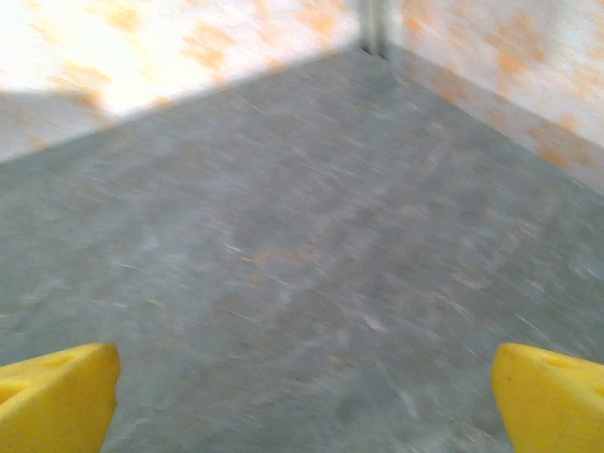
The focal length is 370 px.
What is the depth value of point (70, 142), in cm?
Somewhere near 38.3 cm.

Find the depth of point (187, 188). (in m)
Close to 0.294 m.

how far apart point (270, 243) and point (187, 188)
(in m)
Straight line: 0.099 m.

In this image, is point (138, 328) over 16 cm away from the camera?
yep

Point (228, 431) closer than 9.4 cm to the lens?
nope

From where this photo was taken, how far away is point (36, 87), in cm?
37.4 cm or so.

